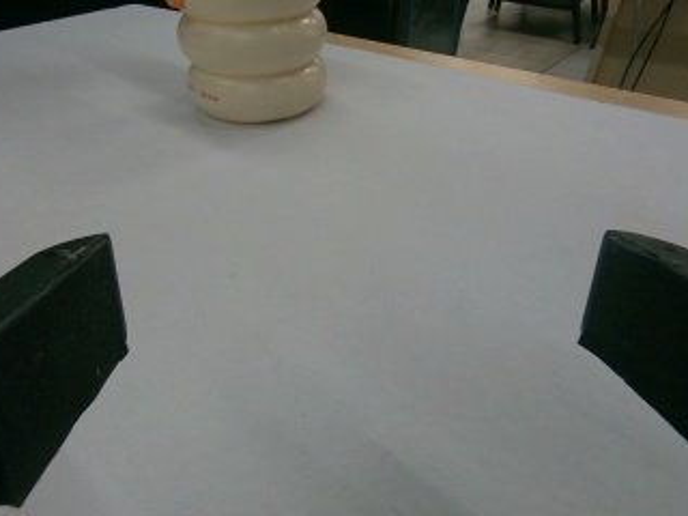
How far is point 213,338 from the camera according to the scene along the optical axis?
177mm

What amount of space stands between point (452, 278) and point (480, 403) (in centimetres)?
6.2

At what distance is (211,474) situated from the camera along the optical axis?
5.36 inches

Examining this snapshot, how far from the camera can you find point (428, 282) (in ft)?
0.67

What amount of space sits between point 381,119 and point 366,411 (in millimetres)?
237

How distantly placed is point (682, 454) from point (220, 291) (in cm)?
16.9

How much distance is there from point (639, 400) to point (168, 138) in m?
0.29

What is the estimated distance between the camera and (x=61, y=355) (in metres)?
0.07

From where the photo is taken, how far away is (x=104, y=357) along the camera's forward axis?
0.08 meters

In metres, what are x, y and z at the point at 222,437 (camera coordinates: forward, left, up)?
(0.145, 0.038, -0.057)

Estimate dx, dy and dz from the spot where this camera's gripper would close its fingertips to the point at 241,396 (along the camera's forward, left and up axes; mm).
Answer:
(44, 38, -41)

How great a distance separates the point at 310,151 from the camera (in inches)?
11.65

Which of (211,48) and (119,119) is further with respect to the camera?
(119,119)

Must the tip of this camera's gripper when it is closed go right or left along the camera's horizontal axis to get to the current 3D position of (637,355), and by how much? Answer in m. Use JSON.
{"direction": "right", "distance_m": 0.046}

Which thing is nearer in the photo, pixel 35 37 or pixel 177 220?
pixel 177 220

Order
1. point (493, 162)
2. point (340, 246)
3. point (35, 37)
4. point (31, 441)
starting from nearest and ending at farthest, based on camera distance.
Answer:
1. point (31, 441)
2. point (340, 246)
3. point (493, 162)
4. point (35, 37)

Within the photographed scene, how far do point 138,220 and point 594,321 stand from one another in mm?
214

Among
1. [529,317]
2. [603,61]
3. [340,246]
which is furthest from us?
[603,61]

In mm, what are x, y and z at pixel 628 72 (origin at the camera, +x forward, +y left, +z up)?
(1330, -789, 517)

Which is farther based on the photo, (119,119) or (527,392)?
(119,119)

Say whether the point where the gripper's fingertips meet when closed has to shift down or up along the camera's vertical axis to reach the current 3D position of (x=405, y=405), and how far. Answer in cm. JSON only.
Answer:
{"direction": "down", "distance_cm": 4.2}

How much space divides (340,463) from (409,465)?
0.02 meters

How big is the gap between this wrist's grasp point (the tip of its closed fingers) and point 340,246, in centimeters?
10.9

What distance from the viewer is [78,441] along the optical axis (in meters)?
0.14

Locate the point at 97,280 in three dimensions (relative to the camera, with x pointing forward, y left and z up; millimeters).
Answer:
(79, 43, -4)

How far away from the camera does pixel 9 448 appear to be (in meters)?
0.06

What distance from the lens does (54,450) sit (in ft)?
0.22
